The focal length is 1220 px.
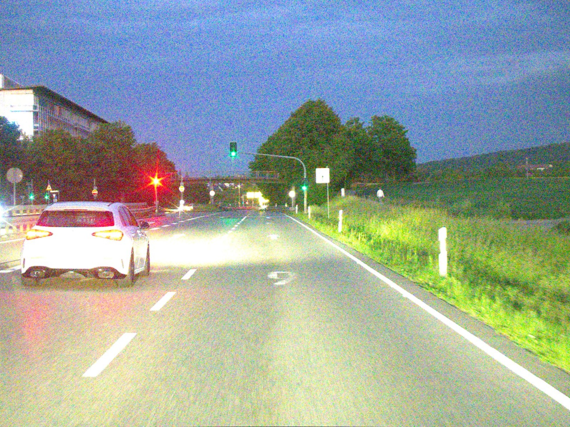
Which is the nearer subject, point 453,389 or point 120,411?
point 120,411

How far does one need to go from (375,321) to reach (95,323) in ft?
11.2

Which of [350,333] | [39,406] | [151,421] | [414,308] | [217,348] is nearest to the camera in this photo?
[151,421]

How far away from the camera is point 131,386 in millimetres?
9914

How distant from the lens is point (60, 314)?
15.8 m

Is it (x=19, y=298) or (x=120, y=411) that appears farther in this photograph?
(x=19, y=298)

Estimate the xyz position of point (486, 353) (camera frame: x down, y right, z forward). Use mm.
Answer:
(1357, 1954, 11883)

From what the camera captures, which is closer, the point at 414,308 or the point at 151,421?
the point at 151,421

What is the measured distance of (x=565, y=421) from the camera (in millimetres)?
8357

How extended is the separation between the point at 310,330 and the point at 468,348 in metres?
2.28

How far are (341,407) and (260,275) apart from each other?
1432 centimetres

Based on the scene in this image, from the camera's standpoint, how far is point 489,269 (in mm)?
26751

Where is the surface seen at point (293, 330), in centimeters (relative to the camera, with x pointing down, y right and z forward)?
(133, 9, 1402)

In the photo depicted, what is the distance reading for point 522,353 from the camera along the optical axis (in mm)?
12033

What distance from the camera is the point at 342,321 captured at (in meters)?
15.0

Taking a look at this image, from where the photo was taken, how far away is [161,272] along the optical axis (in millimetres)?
24093

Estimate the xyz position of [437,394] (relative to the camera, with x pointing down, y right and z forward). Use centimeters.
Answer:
(139, 118, 946)

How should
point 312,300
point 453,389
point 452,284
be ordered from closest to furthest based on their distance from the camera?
point 453,389 → point 312,300 → point 452,284

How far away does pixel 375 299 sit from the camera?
720 inches

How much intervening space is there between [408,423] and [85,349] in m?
4.78

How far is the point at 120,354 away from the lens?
11788 mm

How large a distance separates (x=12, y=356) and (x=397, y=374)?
3684mm

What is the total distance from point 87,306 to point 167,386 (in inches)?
284
